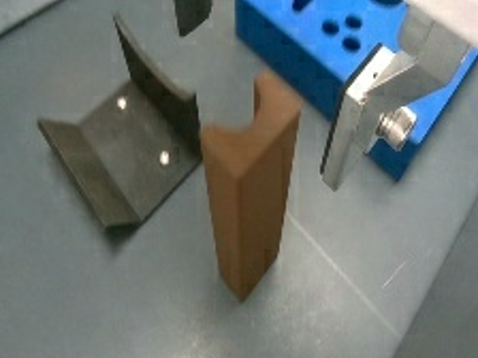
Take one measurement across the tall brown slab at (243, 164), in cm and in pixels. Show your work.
Real size ≈ 13.6 cm
Edges: (226, 280), (257, 77)
Apparent size = √((257 − 226)² + (280 − 77)²) = 205 px
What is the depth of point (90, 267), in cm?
29.1
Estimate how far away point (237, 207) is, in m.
0.171
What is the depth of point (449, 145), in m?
0.341
